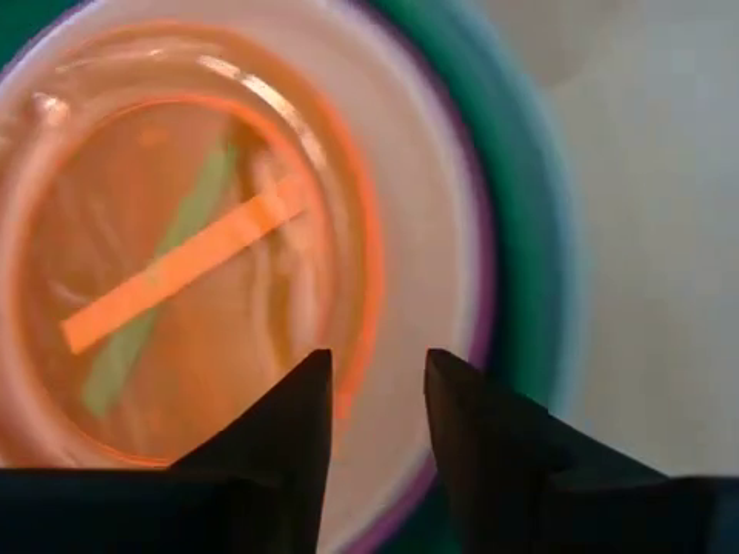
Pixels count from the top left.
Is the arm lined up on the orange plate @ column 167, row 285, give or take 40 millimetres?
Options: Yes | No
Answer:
No
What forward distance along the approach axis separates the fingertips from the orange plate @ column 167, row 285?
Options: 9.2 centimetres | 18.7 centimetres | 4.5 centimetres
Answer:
4.5 centimetres
